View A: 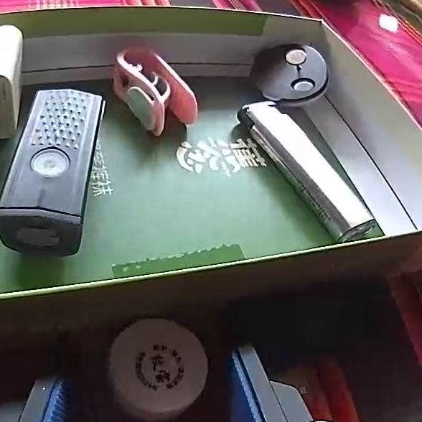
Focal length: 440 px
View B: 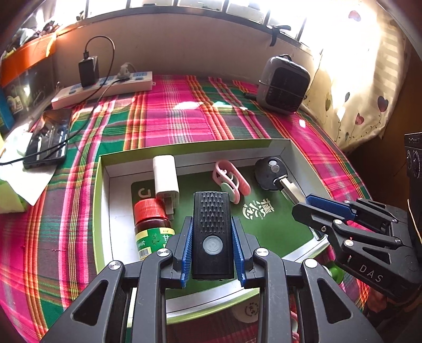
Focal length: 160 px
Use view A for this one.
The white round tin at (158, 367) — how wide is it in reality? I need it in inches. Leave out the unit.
1.1
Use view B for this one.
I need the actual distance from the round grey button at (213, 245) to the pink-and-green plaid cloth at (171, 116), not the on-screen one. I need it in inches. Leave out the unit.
8.3
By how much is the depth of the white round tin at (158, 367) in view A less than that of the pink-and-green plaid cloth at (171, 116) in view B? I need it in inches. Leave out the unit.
5.1
